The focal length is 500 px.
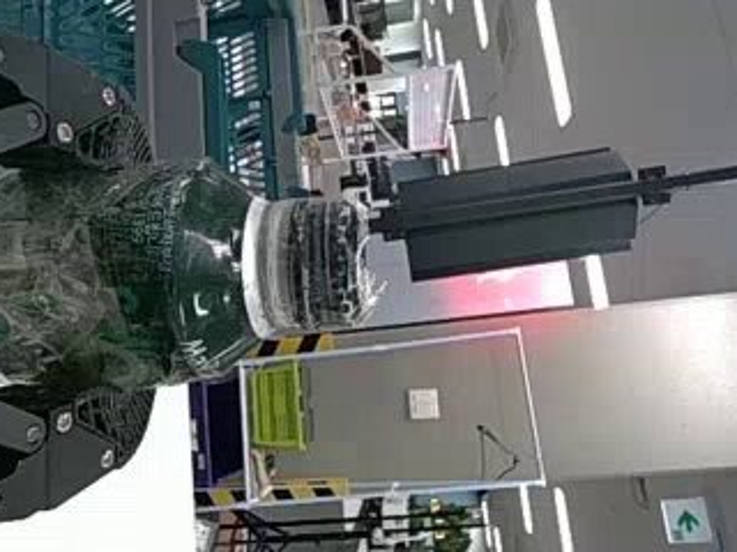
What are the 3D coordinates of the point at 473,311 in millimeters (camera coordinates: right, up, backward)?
(468, -161, -2299)

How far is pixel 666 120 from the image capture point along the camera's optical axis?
292.7 cm

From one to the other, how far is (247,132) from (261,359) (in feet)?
4.817

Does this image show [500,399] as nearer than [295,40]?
No

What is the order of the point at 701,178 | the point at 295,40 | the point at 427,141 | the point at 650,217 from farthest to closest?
the point at 650,217 → the point at 427,141 → the point at 701,178 → the point at 295,40

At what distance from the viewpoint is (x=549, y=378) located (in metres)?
2.174

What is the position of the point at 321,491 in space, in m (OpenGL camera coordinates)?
(-0.201, -0.903, -2.086)

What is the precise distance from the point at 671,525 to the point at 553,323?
61.81 inches

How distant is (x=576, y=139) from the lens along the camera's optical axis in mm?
4106

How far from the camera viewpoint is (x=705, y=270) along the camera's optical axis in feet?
8.672

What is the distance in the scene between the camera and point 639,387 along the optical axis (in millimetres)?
2129

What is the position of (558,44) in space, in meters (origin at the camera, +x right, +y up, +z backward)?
(1.635, 2.005, -4.404)

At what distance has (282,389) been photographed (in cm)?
197.5

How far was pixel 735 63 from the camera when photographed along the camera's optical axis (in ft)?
7.871

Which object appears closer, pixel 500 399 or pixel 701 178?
pixel 701 178

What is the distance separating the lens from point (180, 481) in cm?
72.9

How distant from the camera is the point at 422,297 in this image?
2.333m

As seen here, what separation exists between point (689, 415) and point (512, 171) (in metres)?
1.300

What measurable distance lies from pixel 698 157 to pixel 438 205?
1893 mm

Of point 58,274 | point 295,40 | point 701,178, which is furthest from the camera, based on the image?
point 701,178

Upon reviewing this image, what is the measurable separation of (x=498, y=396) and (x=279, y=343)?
0.994 metres

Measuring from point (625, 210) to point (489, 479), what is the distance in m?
1.212

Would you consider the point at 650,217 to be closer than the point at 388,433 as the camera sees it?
No
